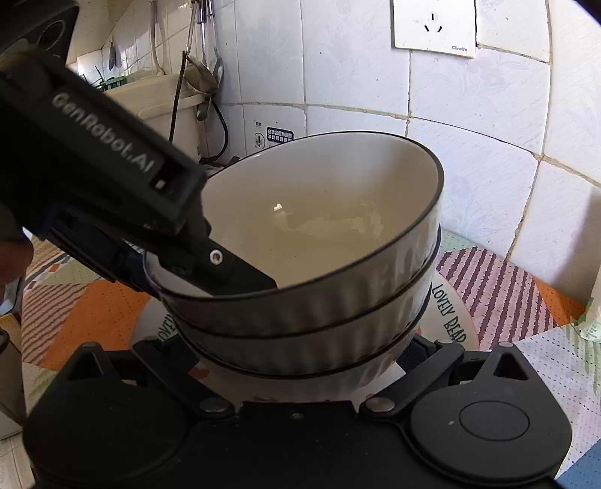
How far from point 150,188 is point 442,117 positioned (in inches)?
11.26

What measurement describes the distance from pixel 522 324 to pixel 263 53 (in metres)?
0.476

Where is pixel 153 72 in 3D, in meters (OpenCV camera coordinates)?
(-0.421, -0.554, 0.609)

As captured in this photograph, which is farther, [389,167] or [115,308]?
[115,308]

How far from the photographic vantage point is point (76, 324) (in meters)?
0.210

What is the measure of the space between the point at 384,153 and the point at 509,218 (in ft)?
0.716

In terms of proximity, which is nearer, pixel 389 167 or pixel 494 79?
pixel 389 167

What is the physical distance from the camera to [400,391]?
0.200 feet

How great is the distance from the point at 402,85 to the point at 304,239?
0.760 ft

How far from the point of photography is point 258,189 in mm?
140

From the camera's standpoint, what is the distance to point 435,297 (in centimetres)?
16.5

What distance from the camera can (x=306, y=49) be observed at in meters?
0.295

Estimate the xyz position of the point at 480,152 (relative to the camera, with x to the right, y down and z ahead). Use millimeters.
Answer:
(185, -109, 223)

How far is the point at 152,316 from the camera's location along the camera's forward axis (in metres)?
0.160

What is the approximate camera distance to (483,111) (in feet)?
0.651

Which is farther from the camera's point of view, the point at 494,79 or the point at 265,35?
the point at 265,35

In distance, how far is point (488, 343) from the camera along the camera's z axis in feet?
0.572
